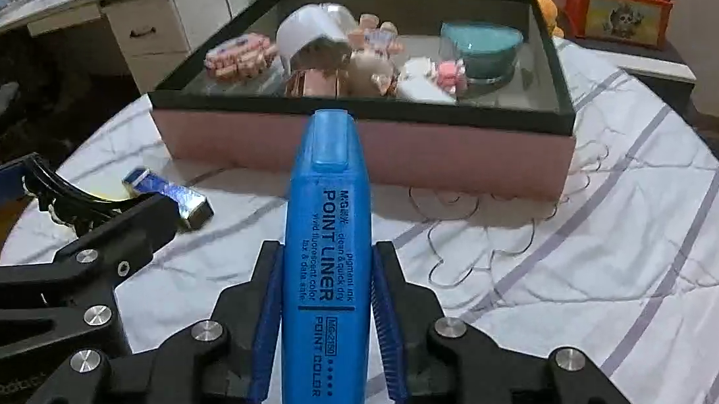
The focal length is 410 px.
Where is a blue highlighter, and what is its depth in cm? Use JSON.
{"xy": [326, 226], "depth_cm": 11.4}
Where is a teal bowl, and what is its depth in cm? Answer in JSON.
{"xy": [488, 50], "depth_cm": 28.7}
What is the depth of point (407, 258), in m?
0.200
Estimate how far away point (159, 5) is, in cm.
103.3
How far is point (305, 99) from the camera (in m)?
0.229
